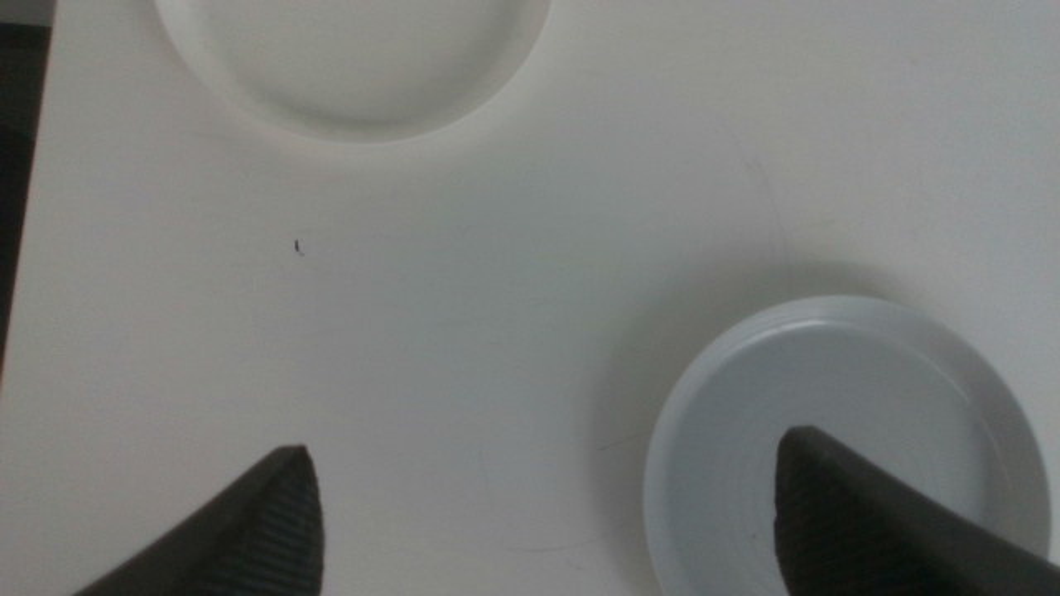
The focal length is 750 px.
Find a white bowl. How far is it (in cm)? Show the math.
Pixel: (353, 60)
Endpoints: (194, 72), (517, 72)
Span in pixels = 517 - 194 = 323 px
Real span ≈ 15.0 cm
Depth = focal length · real span / span in pixels = 750 · 15.0 / 323 = 34.8 cm
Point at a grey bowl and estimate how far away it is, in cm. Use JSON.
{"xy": [878, 391], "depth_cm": 34.8}
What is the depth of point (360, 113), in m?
0.358
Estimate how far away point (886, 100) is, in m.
0.379
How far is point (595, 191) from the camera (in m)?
0.361
